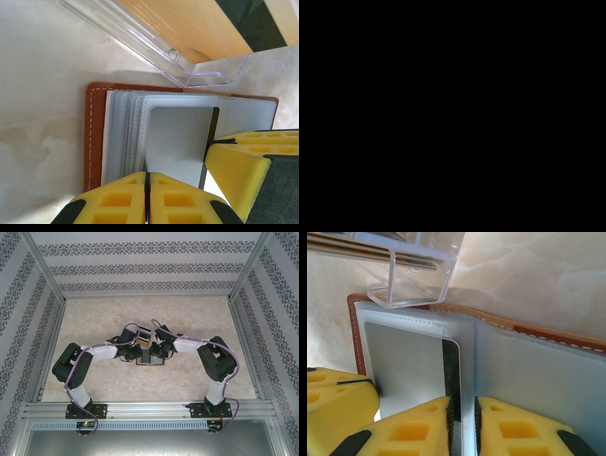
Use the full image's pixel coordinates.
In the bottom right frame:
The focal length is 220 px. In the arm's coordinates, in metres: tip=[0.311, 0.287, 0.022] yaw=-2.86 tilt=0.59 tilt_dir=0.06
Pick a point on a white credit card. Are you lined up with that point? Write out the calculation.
White credit card: at (404, 361)
Where the gripper would land: (464, 406)
Offset right in the picture ≈ -0.034 m
Offset up in the picture ≈ 0.013 m
Picture right, in the arm's axes = (cos(yaw), sin(yaw)) = (cos(-2.86), sin(-2.86)) = (-0.961, -0.278)
Picture up, in the arm's axes = (-sin(yaw), cos(yaw)) = (0.278, -0.961)
Move = offset right × picture right + offset up × picture up = -0.034 × (-0.961, -0.278) + 0.013 × (0.278, -0.961) = (0.036, -0.003) m
Target = tip + move = (0.311, 0.287) + (0.036, -0.003) = (0.347, 0.284) m
Length of the move = √(0.036² + (-0.003)²) = 0.036 m
Lined up (within 0.02 m)? 0.036 ≥ 0.02, so no
